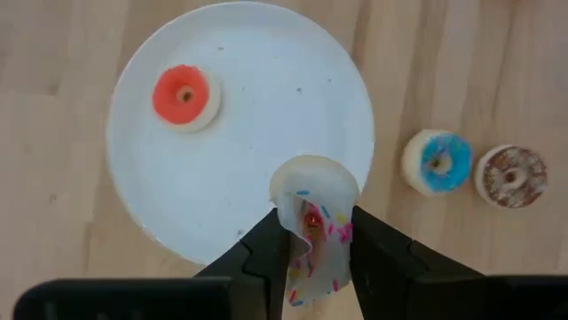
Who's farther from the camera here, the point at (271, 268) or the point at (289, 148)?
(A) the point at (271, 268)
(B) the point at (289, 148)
B
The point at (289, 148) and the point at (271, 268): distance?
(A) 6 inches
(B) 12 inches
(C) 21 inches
A
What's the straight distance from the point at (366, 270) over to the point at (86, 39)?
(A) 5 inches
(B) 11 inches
B
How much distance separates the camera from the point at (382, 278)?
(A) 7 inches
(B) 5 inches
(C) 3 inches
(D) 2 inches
C
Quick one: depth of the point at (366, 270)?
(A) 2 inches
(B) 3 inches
B
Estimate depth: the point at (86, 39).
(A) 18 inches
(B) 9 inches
B
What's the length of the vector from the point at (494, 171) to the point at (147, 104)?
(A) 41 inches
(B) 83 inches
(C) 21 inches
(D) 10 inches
D
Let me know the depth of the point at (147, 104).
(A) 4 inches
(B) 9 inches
B
